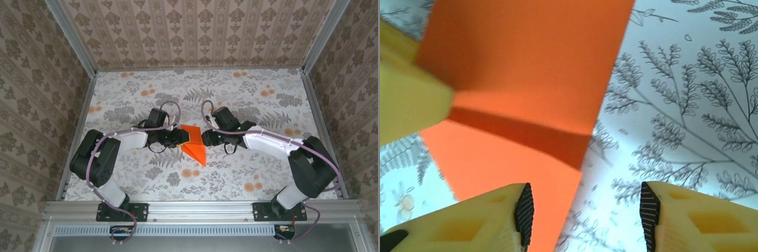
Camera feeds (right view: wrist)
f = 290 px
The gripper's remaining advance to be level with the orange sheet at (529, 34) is 9 cm.
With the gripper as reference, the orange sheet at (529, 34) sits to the left.
